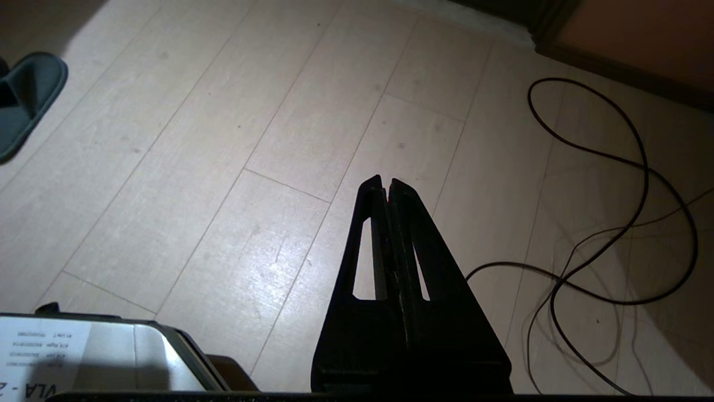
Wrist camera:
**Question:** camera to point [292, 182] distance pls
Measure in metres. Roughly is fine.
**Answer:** Roughly 0.74 metres

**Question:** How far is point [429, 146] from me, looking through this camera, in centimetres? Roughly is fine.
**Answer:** Roughly 80 centimetres

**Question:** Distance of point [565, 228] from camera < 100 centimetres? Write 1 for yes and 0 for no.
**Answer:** 1

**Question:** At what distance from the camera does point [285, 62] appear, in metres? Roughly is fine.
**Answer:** Roughly 0.85 metres

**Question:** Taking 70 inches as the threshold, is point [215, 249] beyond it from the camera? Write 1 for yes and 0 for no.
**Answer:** 0

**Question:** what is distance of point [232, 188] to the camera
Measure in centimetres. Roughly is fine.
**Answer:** Roughly 73 centimetres

